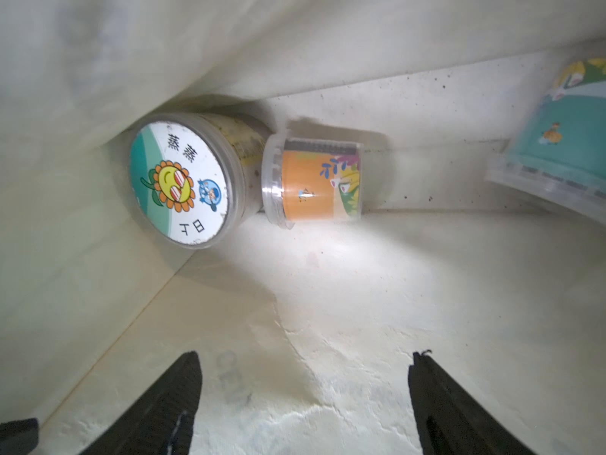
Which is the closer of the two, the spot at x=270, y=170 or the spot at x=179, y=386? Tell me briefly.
Closer: the spot at x=179, y=386
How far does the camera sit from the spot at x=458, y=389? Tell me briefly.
Estimated at 75 mm.
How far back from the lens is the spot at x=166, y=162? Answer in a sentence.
I'd estimate 162 mm.
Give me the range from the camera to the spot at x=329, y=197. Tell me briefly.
Roughly 170 mm from the viewpoint.
